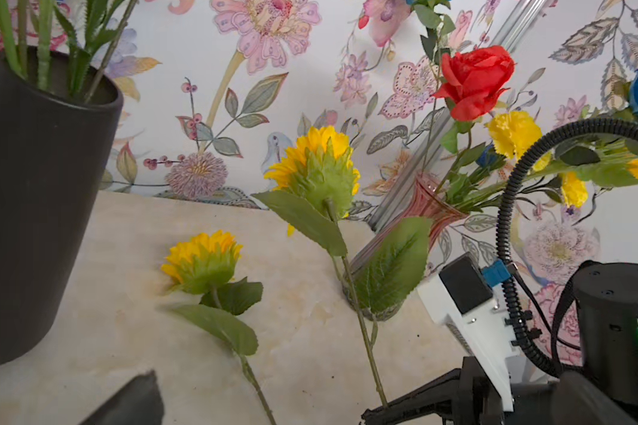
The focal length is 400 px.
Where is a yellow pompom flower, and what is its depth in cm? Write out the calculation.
Pixel: (198, 265)
Opposite edges: (192, 238), (214, 287)
Size in pixels = sqrt((214 - 192)^2 + (287 - 238)^2) = 54 px
True size: about 5.9 cm
Depth = focal length * true size / size in pixels = 400 * 5.9 / 54 = 43.7 cm
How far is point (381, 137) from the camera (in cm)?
81.2
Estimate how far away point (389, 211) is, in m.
0.94
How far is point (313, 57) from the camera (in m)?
0.61
